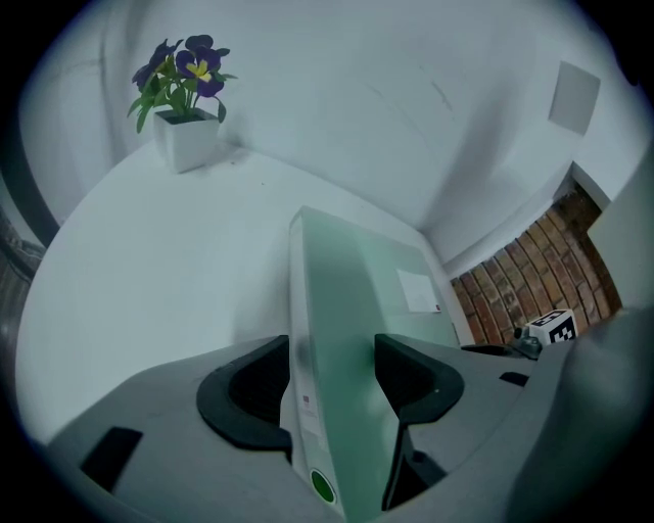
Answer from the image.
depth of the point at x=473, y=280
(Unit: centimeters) Roughly 52.4 centimeters
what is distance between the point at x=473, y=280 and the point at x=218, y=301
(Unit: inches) Roughly 32.4 inches
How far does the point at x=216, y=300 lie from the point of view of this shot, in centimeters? Roughly 10.1 centimeters
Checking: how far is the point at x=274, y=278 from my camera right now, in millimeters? Roughly 137 millimeters
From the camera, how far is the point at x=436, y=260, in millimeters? Roughly 478 millimeters
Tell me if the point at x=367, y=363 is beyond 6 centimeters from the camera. Yep
